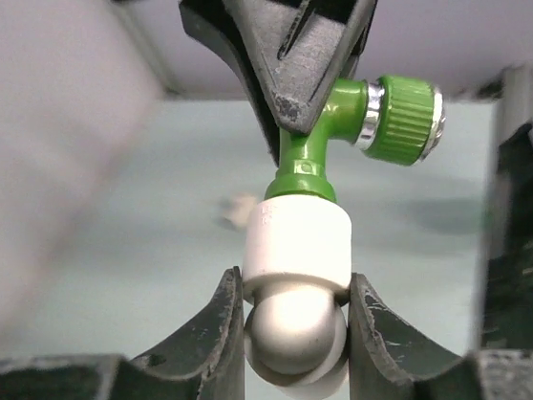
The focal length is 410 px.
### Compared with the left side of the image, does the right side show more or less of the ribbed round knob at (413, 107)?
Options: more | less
more

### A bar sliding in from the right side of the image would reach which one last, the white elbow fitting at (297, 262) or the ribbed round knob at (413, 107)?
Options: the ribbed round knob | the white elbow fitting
the white elbow fitting

